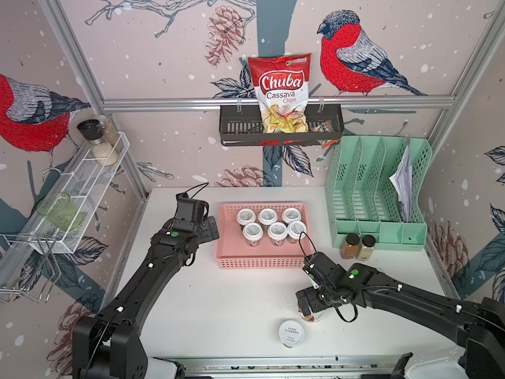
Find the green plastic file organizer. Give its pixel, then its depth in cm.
(362, 199), 119.8 cm
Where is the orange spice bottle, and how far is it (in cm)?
(350, 249), 95.9 cm
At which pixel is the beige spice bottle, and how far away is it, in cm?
(365, 251), 96.4 cm
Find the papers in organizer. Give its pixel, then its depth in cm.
(402, 178), 90.8 cm
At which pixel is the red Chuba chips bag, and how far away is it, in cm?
(284, 107), 85.9 cm
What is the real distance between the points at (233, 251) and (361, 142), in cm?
64.0
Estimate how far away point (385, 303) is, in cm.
53.5
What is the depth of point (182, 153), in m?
1.137
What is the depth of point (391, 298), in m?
0.526
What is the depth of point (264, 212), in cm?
106.4
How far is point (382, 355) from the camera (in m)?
0.814
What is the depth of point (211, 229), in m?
0.792
